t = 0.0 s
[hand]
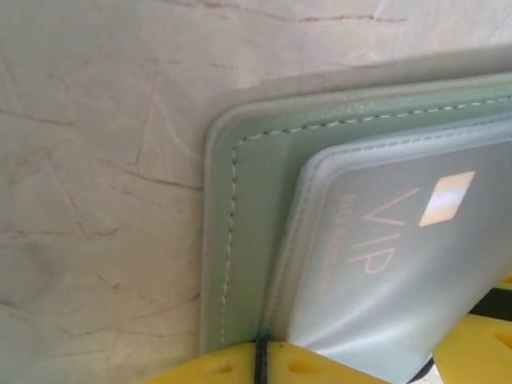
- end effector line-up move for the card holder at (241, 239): 3 mm to the left and 35 mm up
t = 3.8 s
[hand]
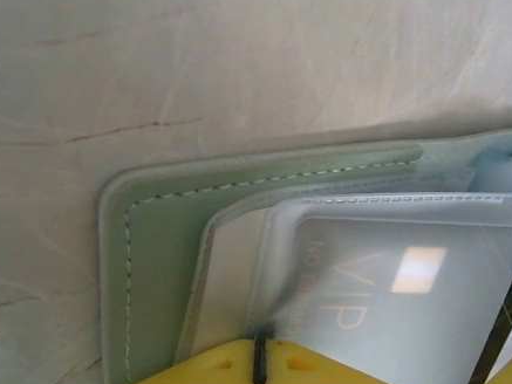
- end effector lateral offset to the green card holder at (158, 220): 15 mm to the left
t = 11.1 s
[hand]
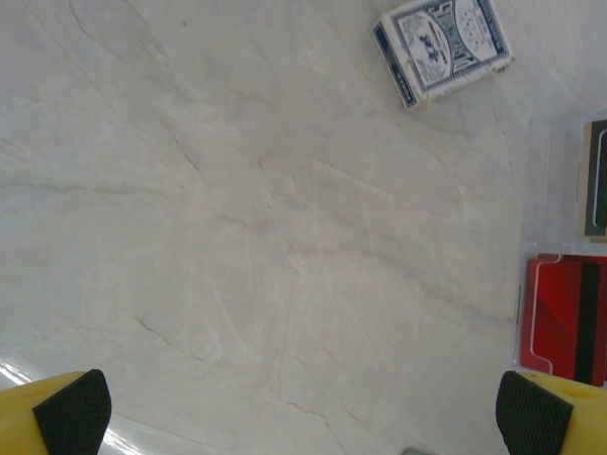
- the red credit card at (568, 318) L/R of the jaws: right
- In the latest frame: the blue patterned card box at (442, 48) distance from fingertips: 266 mm
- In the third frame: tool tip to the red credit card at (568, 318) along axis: 165 mm
